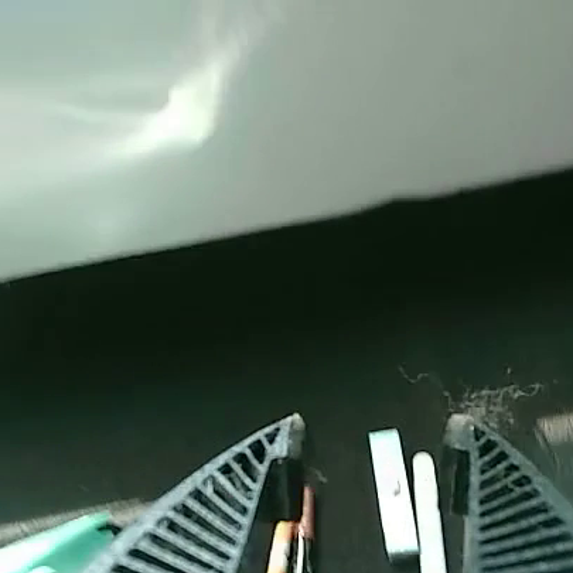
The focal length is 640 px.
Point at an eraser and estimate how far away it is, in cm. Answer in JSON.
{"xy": [388, 495], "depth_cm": 34.7}
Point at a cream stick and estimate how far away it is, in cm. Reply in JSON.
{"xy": [427, 545], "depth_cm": 32.9}
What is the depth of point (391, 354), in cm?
41.1
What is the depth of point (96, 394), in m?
0.416
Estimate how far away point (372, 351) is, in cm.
41.5
